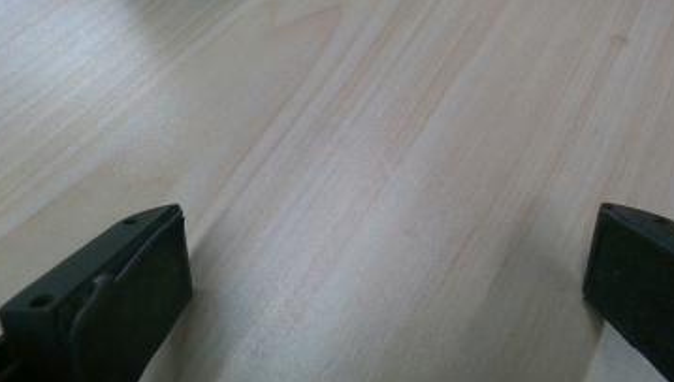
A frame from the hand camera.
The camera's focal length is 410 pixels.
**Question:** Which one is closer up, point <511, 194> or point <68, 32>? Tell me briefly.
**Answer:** Point <511, 194>, by the look of it.

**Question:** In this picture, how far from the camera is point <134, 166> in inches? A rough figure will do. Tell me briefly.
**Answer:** Close to 4 inches.

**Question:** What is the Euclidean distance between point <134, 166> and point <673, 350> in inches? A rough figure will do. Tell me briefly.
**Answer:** roughly 5 inches

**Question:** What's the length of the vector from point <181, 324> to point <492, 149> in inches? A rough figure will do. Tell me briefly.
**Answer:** roughly 4 inches

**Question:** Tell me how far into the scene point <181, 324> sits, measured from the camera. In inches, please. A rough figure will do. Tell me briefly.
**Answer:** Maybe 4 inches.

